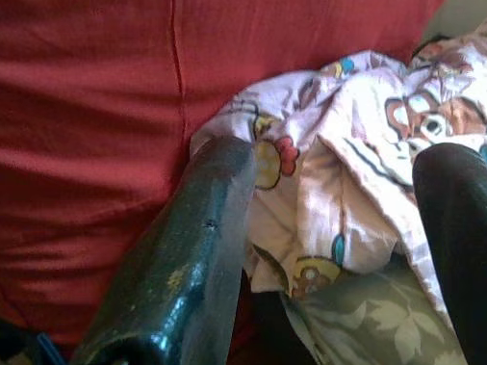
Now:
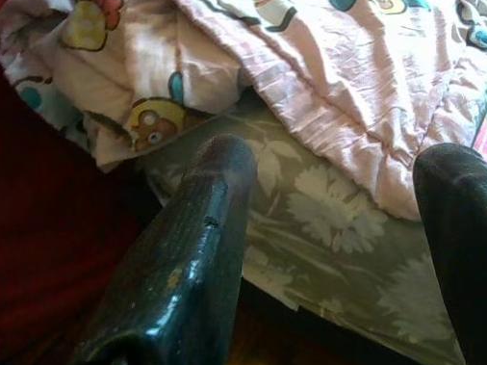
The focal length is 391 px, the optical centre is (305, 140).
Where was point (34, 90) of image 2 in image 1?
hidden
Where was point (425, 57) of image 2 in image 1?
out of view
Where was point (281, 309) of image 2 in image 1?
out of view
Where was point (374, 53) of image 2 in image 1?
out of view
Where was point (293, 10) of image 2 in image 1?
hidden
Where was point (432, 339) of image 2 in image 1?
out of view
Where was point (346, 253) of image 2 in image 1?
out of view
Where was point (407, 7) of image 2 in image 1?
out of view
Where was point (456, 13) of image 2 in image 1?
out of view
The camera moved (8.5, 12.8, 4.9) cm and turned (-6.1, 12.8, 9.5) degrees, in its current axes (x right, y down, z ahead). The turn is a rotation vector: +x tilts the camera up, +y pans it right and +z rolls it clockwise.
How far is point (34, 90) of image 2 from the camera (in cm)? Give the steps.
Same point in image 1: hidden, so can't triangulate
Depth ≈ 44.8 cm
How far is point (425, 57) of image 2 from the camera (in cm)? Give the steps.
Same point in image 1: out of view, so can't triangulate
Depth ≈ 47.4 cm
